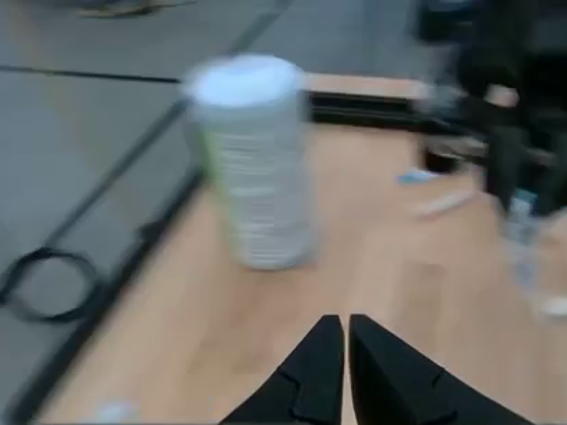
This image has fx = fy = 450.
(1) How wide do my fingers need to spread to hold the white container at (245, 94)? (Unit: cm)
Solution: About 9.7 cm, judging by the image.
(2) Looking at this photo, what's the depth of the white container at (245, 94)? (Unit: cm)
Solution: The depth is 37.6 cm.
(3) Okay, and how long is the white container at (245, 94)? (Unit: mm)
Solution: It measures roughly 225 mm.
